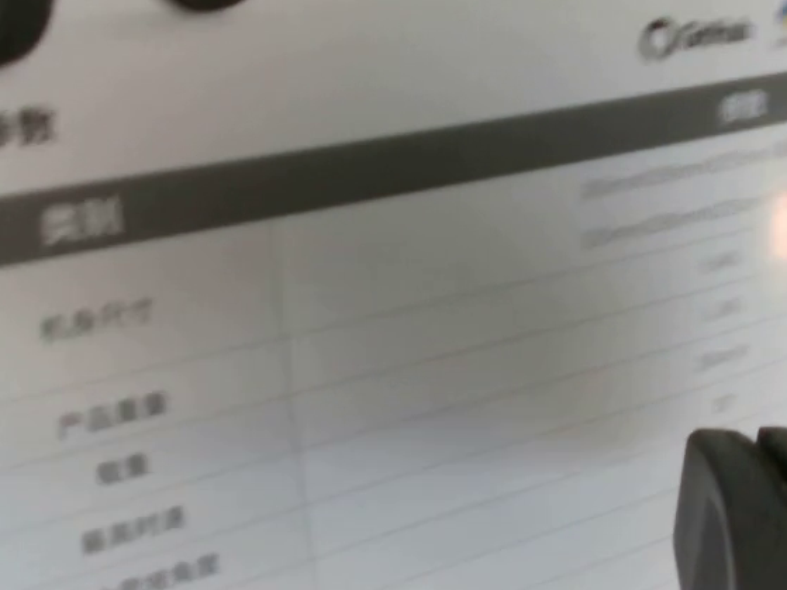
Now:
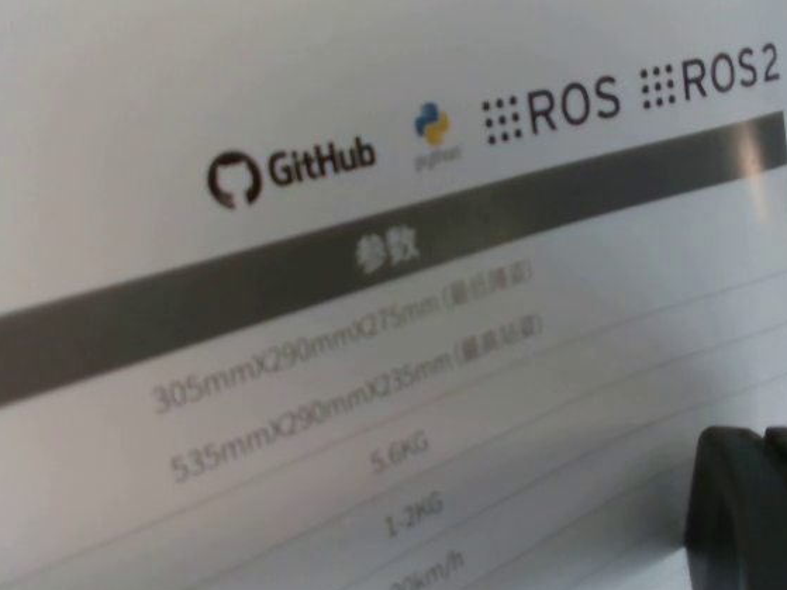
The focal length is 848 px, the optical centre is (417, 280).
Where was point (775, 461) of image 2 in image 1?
on the gripper
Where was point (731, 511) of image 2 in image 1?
on the gripper
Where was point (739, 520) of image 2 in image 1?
on the gripper
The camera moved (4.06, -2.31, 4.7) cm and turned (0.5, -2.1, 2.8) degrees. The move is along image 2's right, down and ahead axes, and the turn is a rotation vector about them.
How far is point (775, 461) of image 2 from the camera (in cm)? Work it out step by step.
Match in image 1: it moves with the camera, so can't triangulate
Depth ~ 10.0 cm
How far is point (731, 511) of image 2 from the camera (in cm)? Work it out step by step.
Match in image 1: it moves with the camera, so can't triangulate
Depth ~ 9.2 cm
